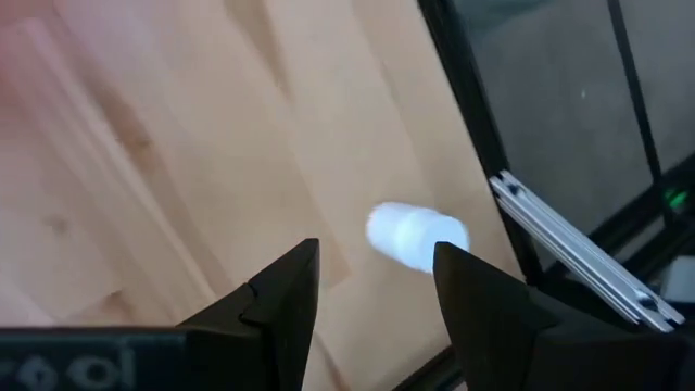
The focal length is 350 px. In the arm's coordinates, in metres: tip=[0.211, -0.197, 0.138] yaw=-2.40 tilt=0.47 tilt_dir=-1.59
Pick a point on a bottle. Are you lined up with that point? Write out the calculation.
Bottle: pixel (418, 236)
Spot straight below the gripper: (294, 221)
Gap right in the picture ≈ 0.064 m
Gap up in the picture ≈ -0.006 m
Picture right, in the arm's axes = (cos(yaw), sin(yaw)) = (cos(-2.40), sin(-2.40)) = (-0.737, -0.675)
Picture up, in the arm's axes = (-sin(yaw), cos(yaw)) = (0.675, -0.737)
Move = gap right × picture right + gap up × picture up = 0.064 × (-0.737, -0.675) + (-0.006) × (0.675, -0.737) = (-0.051, -0.039) m
New position = tip + move = (0.211, -0.197) + (-0.051, -0.039) = (0.160, -0.236) m
Length of the move = √((-0.051)² + (-0.039)²) = 0.064 m
Lined up (within 0.02 m)? 0.064 ≥ 0.02, so no
